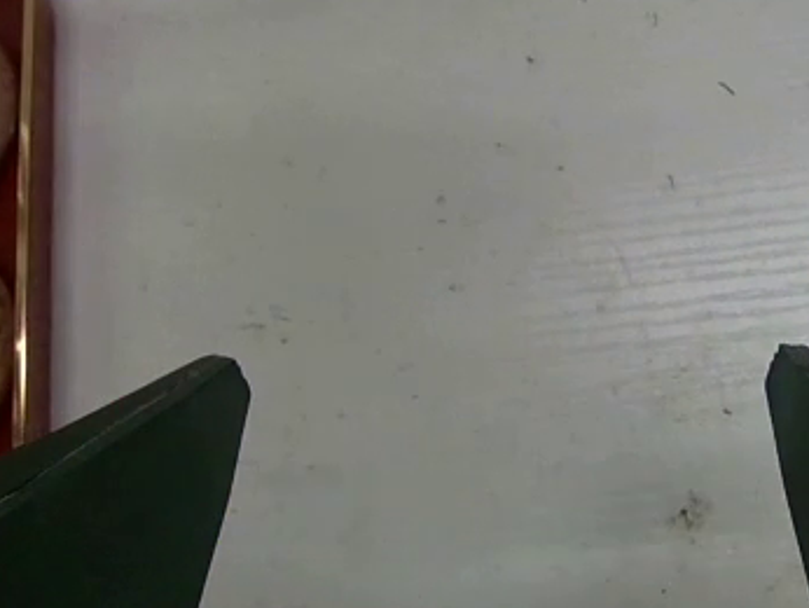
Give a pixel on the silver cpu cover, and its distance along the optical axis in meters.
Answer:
I don't see any silver cpu cover in this image.
Point to the red tray, then give the depth in meters.
Answer:
(29, 106), 0.235 metres
